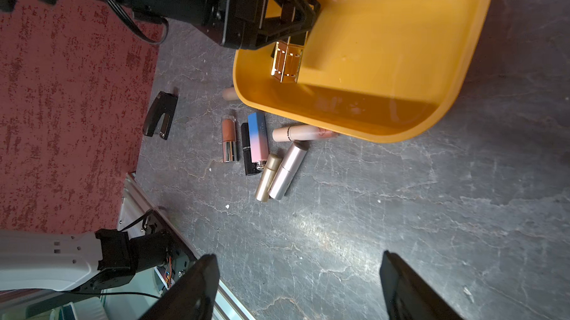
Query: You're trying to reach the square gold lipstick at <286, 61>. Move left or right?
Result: Pretty sure it's left.
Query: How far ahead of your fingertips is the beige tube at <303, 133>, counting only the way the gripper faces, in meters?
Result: Still 0.185 m.
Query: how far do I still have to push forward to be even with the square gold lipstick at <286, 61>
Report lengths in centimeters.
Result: 18.3 cm forward.
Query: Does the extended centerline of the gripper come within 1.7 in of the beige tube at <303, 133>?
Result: Yes
